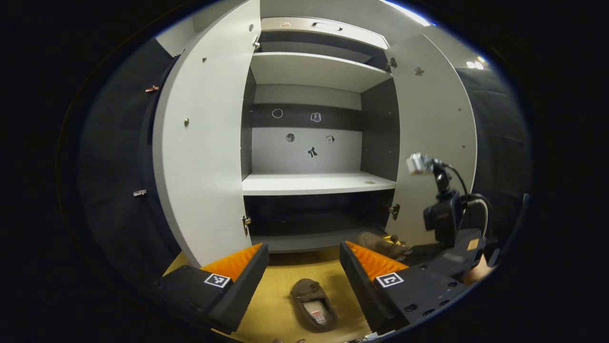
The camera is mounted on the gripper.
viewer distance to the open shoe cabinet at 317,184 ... 16.7 in
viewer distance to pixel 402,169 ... 15.3 in
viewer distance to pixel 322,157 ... 25.7 in
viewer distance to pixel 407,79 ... 11.9 in
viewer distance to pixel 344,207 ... 25.9 in
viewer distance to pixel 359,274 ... 3.1 in
